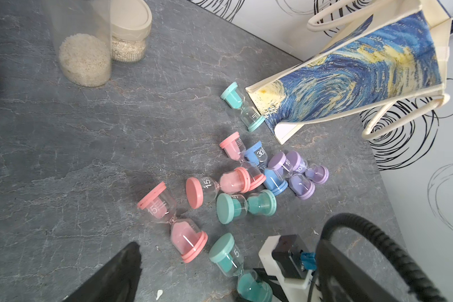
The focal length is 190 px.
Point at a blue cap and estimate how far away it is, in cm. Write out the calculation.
Location: (230, 96)
Opposite edges: (226, 88), (242, 102)
Size in pixels = sqrt((242 - 226)**2 + (102 - 88)**2) = 21 px
Real size ~ 4.7 cm
Depth = focal length * real size / size in pixels = 190 * 4.7 / 21 = 42.5 cm
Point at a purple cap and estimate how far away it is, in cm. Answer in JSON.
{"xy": [278, 158], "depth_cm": 39.5}
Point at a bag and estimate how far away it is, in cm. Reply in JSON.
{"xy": [381, 63], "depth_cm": 31.3}
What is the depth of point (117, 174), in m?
0.266
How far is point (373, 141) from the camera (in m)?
0.759
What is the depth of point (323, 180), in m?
0.442
